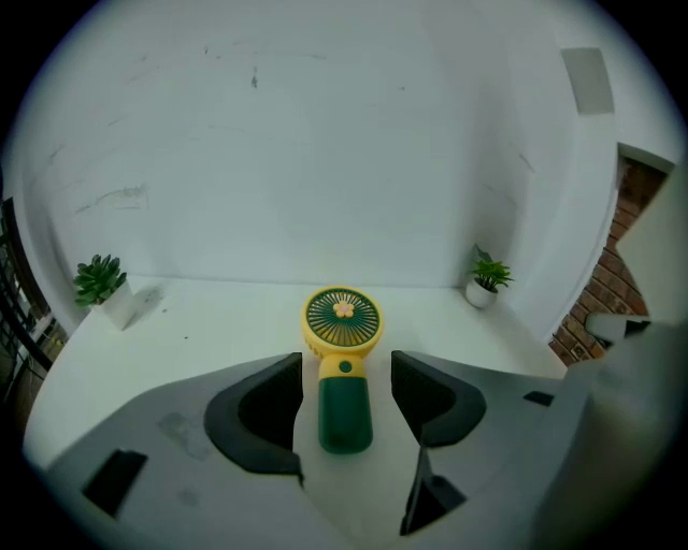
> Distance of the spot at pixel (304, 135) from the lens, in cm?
about 13.7cm
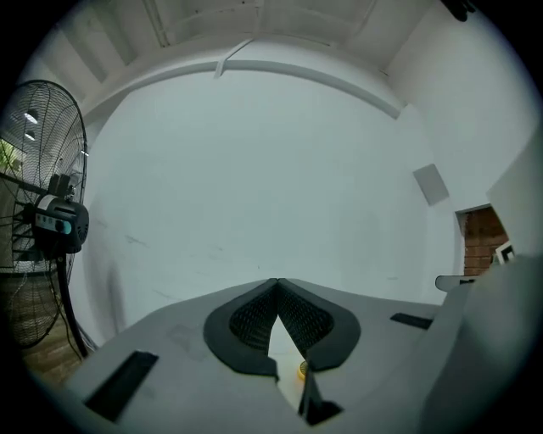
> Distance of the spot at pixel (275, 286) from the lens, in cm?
about 9.6cm
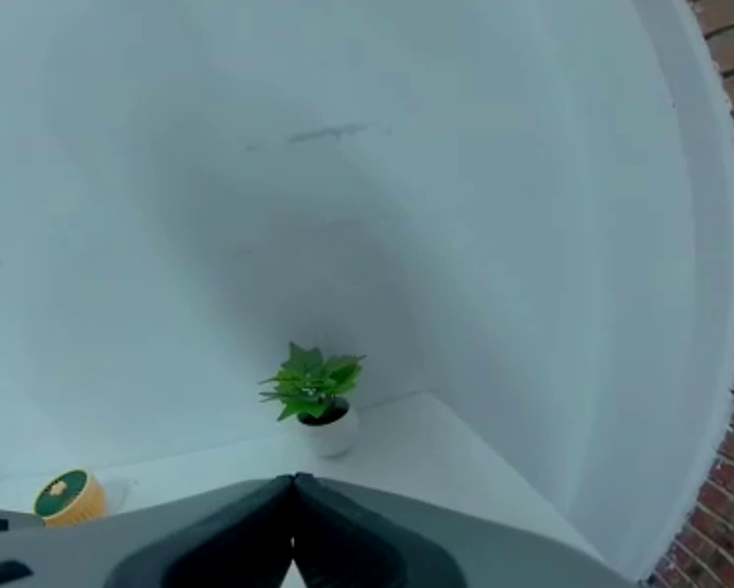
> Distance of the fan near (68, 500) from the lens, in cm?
about 14.4cm
